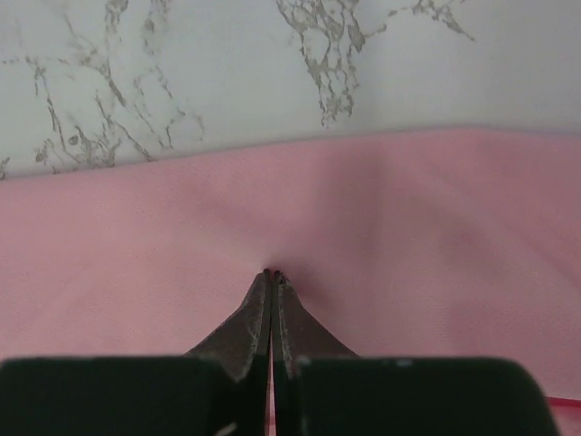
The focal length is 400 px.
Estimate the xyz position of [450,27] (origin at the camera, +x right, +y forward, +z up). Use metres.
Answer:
(0.054, 0.138, 0.065)

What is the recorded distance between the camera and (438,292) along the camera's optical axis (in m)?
0.143

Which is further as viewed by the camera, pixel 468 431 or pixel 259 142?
pixel 259 142

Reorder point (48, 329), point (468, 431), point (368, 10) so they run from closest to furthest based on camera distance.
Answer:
1. point (468, 431)
2. point (368, 10)
3. point (48, 329)

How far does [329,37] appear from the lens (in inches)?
5.60

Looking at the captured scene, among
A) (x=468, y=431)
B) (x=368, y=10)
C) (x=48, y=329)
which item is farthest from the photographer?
(x=48, y=329)

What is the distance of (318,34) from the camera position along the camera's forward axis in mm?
143

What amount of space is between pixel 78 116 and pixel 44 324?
0.088 meters

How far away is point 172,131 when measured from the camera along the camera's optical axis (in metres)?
0.152

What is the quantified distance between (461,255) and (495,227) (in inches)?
0.57

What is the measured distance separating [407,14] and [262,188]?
7.8 centimetres

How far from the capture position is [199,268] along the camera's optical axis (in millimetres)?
153

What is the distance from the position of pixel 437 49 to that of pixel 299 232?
0.079 meters

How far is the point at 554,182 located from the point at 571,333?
0.052m

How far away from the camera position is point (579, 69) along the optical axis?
0.445ft

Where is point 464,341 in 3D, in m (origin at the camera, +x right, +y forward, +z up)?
(0.062, 0.143, -0.044)

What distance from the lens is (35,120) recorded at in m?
0.157

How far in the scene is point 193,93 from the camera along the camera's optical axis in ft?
0.490

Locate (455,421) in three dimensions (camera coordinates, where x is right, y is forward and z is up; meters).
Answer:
(0.013, 0.031, -0.016)

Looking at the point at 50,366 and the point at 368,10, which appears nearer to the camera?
the point at 50,366

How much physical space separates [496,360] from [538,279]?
0.124 metres

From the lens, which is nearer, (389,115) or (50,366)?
(50,366)

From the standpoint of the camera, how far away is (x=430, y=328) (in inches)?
5.69
